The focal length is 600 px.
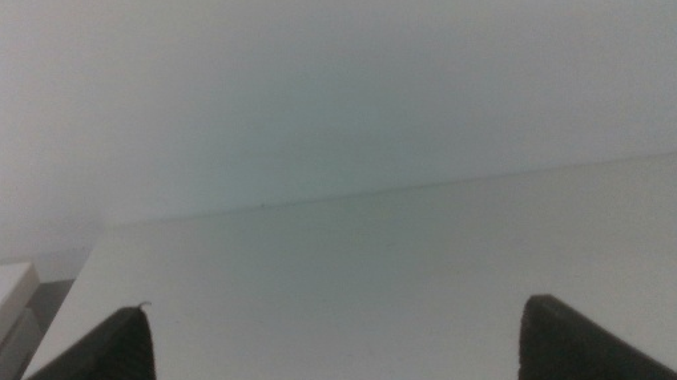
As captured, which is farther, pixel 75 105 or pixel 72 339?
pixel 75 105

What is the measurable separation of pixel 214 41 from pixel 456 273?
31.0 centimetres

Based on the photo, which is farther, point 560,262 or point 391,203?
point 391,203

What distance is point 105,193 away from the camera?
2.058 ft

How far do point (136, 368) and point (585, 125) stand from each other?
619mm

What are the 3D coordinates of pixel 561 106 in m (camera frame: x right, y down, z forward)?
(0.231, -0.086, 0.631)

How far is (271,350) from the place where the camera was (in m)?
0.44

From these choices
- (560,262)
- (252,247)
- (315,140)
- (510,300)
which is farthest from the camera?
(315,140)

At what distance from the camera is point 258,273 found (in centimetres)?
53.3

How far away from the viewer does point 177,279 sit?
53.9cm

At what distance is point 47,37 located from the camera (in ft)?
1.83

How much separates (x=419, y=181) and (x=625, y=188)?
20.1 cm

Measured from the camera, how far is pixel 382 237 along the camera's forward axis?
22.34 inches

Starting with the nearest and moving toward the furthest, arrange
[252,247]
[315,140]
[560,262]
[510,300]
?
1. [510,300]
2. [560,262]
3. [252,247]
4. [315,140]

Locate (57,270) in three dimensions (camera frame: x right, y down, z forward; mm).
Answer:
(-310, 89, 659)

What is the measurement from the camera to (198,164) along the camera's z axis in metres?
0.62

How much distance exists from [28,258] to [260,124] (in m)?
0.30

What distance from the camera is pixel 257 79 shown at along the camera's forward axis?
59.0 centimetres

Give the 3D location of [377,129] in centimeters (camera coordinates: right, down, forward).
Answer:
(4.0, -6.3, 62.3)

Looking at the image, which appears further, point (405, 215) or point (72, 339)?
point (405, 215)

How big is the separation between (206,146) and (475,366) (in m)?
0.35

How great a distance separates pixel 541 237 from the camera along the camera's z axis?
537 mm

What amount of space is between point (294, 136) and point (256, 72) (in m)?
0.08
